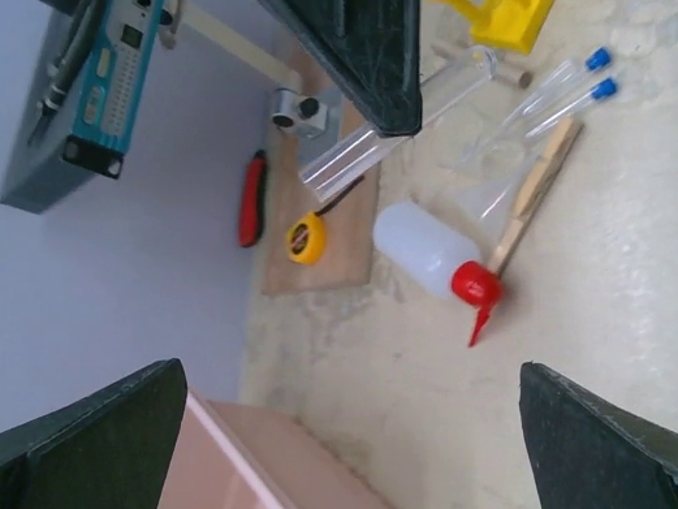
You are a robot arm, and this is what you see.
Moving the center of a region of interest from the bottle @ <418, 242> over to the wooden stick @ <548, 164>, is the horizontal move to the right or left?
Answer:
right
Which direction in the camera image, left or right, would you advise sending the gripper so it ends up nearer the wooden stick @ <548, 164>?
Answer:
right
